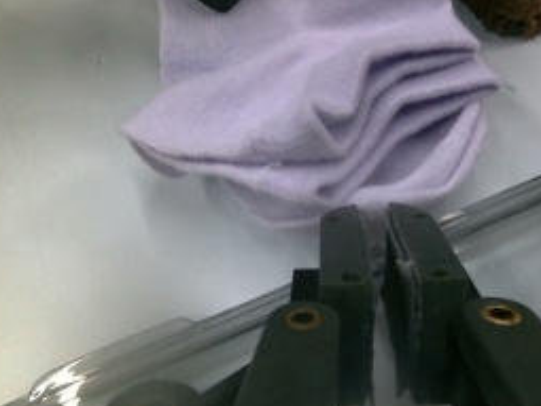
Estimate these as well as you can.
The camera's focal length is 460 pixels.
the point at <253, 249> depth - 13.1 centimetres
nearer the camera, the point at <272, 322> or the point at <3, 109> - the point at <272, 322>
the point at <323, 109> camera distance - 9.2 centimetres
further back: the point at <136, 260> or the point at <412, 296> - the point at <136, 260>
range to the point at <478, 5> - 15.4 centimetres
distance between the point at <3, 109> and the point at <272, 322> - 16.9 centimetres
